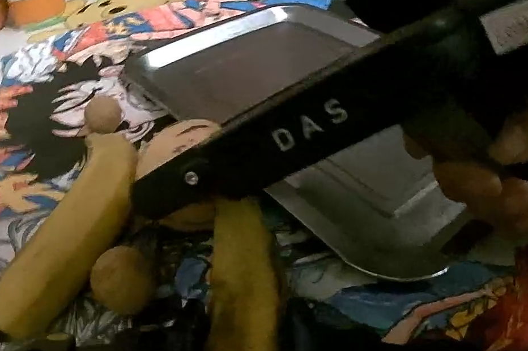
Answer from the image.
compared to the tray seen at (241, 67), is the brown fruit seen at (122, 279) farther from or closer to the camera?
Closer
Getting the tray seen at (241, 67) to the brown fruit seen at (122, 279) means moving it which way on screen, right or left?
Left
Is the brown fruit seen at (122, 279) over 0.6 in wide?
Yes
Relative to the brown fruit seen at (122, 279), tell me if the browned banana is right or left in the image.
Right
